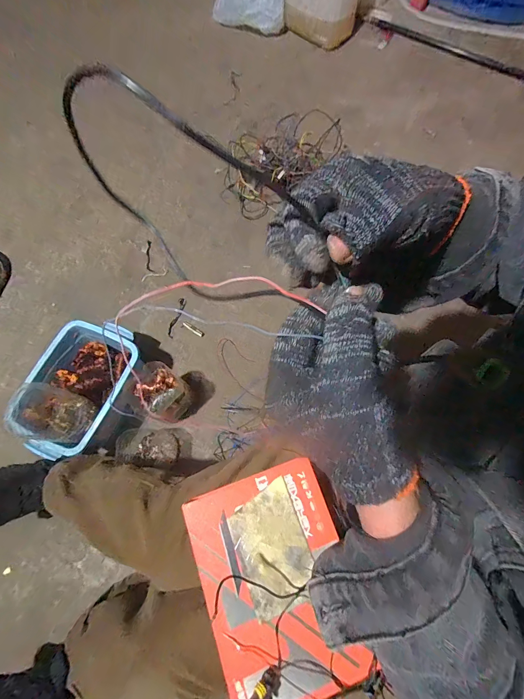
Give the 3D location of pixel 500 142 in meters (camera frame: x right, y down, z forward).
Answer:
(0.793, -0.686, 1.041)

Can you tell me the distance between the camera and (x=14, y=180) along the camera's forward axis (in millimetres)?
963

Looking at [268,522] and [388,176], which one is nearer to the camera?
[388,176]

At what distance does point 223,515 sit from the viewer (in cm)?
34.8

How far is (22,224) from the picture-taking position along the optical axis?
987mm

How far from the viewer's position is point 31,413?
2.044 ft

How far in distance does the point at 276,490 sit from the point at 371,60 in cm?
147.7

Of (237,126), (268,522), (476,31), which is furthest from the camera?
(476,31)

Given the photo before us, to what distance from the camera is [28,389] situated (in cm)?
62.5

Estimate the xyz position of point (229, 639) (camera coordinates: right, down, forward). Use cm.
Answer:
(-3.1, 28.3, 31.0)

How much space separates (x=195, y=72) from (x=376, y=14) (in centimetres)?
67.4

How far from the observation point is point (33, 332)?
2.981 feet

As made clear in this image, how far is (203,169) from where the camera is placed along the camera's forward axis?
3.250 ft

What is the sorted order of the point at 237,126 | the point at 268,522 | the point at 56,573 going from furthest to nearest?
the point at 237,126, the point at 56,573, the point at 268,522

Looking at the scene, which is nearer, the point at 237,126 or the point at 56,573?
the point at 56,573

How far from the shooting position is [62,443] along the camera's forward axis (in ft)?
2.139

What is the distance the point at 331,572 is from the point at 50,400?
64.0 cm

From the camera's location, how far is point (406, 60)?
1111mm

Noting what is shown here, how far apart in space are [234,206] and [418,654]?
1.036 metres

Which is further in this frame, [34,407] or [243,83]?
[243,83]

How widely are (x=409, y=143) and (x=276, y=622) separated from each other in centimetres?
128.4

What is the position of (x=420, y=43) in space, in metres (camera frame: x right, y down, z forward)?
(0.557, -1.070, 1.109)

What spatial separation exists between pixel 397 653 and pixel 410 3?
6.038 ft
